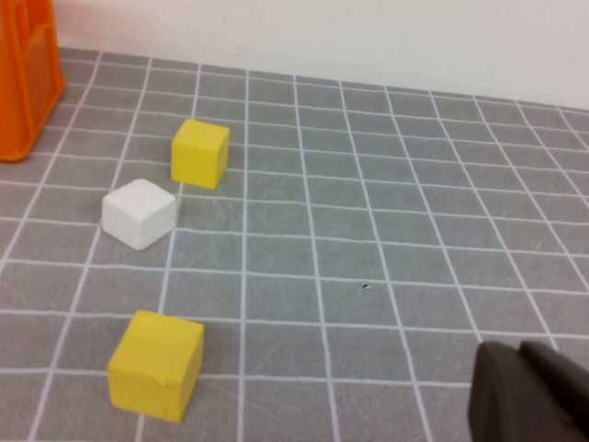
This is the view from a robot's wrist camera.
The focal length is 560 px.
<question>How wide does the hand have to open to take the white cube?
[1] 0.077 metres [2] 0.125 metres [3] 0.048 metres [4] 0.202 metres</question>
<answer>[3]</answer>
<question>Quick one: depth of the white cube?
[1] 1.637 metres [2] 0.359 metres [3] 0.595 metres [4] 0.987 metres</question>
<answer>[2]</answer>
